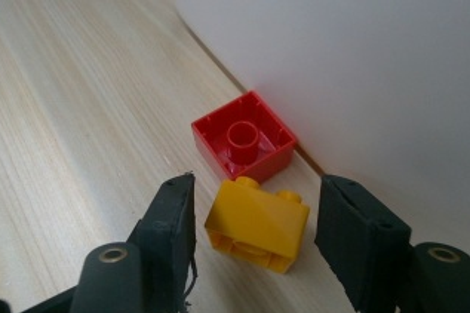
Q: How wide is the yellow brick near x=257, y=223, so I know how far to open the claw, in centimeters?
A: 3.1 centimeters.
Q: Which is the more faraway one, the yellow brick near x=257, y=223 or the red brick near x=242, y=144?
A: The red brick.
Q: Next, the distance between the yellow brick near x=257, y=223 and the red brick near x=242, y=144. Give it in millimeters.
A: 44 millimeters.
